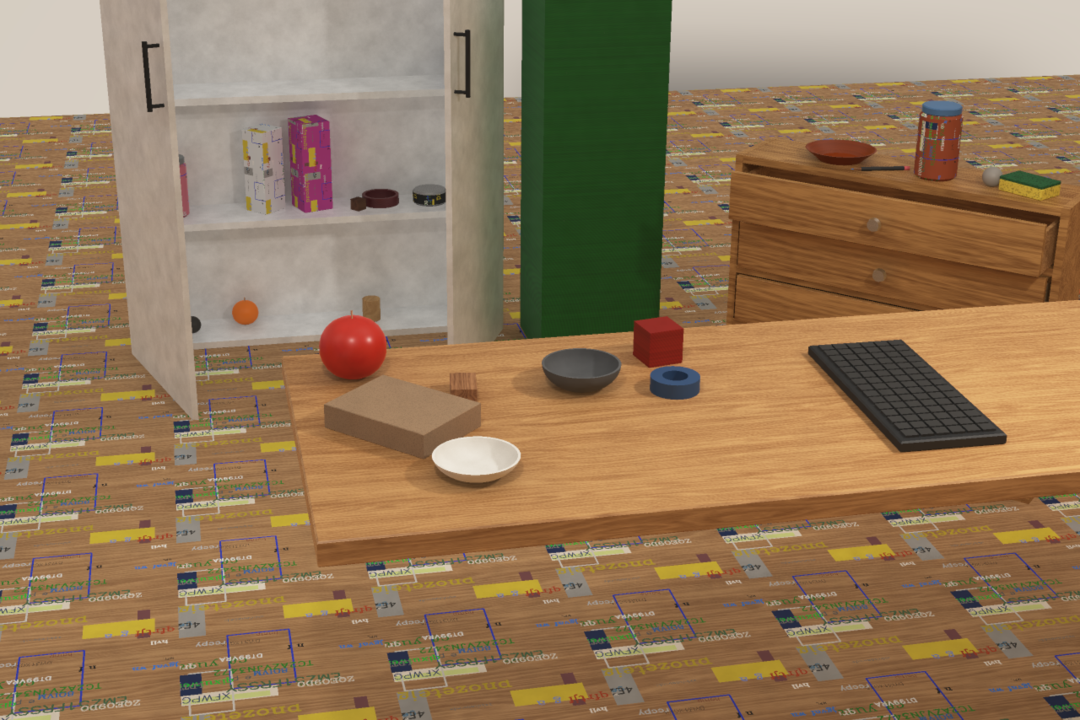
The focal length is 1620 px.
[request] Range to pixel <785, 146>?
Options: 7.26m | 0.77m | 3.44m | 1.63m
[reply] 3.44m
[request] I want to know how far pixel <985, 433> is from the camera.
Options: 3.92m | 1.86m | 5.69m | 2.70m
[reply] 1.86m
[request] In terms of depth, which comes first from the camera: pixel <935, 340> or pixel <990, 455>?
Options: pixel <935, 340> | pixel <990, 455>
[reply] pixel <990, 455>
